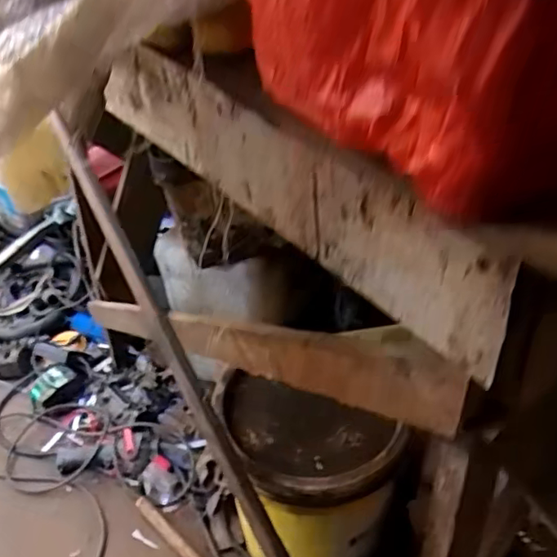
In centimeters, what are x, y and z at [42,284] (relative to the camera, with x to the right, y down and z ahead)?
(-60.4, 1.6, 149.6)

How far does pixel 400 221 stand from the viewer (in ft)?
1.05

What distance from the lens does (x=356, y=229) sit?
1.162ft

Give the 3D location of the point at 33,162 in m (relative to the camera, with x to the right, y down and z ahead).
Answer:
(-0.644, -0.307, 1.542)

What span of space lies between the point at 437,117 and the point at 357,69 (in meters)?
0.04

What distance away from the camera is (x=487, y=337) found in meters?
0.29

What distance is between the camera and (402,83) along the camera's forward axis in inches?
8.56

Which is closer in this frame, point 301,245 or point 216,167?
point 301,245

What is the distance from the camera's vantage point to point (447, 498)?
398 mm

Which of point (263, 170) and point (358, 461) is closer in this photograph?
point (263, 170)

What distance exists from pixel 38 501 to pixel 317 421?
619mm

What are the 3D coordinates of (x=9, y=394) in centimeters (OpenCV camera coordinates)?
(-59.5, 25.5, 129.4)

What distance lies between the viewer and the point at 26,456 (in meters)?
1.16

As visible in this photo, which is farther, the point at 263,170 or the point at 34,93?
the point at 263,170

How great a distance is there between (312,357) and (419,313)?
0.14 m

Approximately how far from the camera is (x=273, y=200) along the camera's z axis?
0.43 m

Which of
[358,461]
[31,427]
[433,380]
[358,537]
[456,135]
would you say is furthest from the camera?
[31,427]

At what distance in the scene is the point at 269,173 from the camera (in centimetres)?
41.7

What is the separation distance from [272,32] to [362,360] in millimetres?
222

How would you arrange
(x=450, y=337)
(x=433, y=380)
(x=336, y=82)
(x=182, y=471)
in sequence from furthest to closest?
(x=182, y=471), (x=433, y=380), (x=450, y=337), (x=336, y=82)

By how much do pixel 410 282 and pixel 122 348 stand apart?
1.09 meters

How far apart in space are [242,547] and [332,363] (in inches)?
26.44

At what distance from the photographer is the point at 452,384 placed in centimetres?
32.8
